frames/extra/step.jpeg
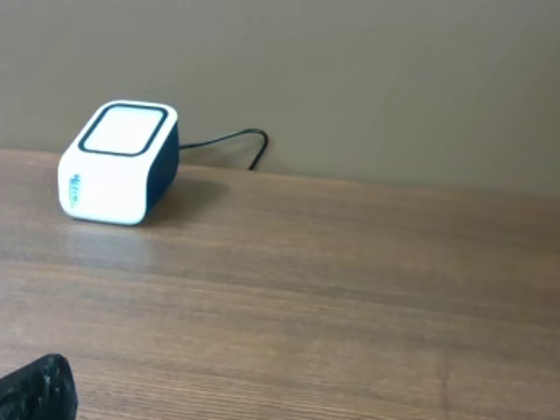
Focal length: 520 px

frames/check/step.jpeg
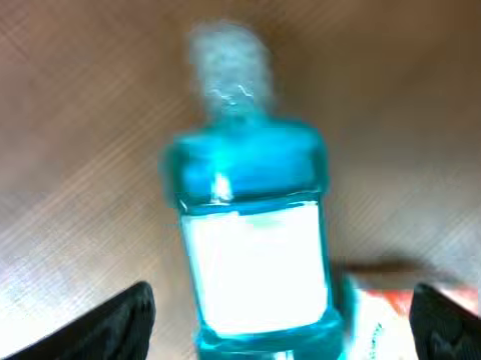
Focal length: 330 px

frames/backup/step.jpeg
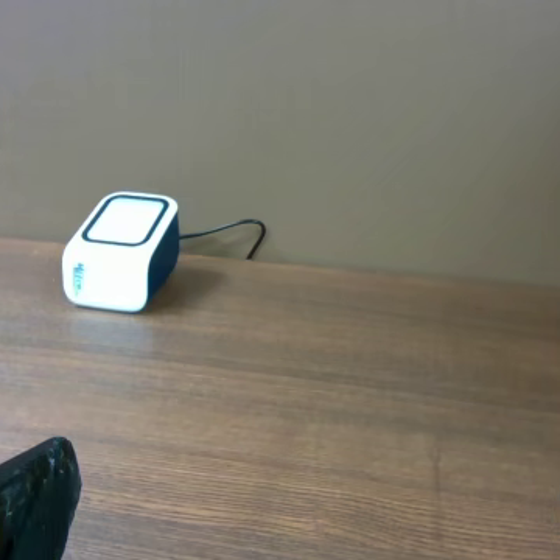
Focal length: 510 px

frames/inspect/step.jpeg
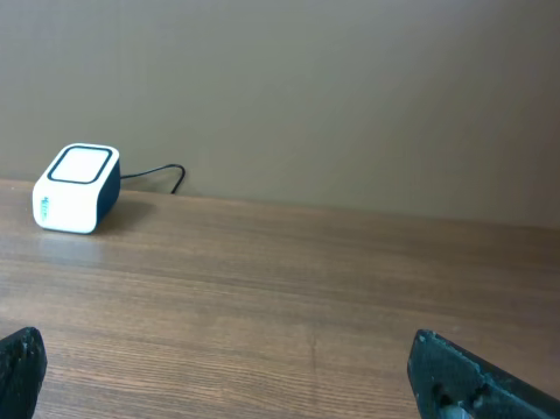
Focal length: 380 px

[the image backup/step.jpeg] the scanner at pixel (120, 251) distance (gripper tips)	44.9cm
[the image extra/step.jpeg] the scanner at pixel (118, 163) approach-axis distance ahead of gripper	38.5cm
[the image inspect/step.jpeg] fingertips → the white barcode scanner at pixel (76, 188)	44.9cm
